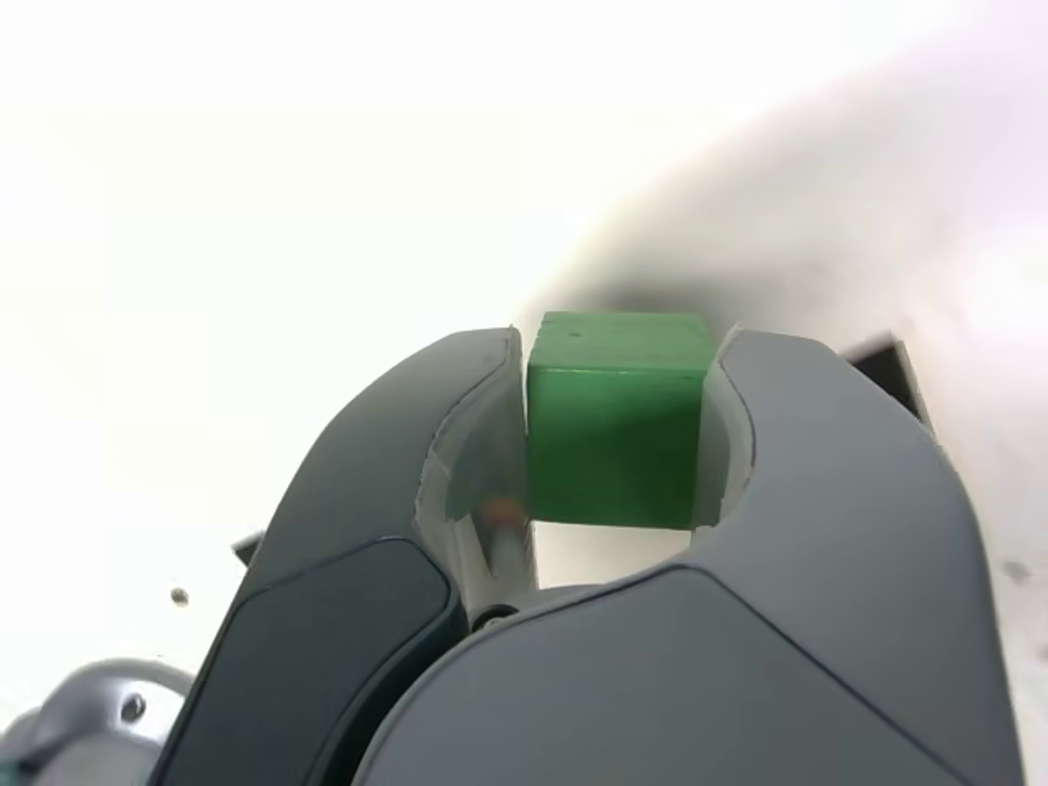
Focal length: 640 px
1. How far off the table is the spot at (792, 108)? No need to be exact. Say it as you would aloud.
zero millimetres
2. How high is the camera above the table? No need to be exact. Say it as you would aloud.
two hundred thirty-five millimetres
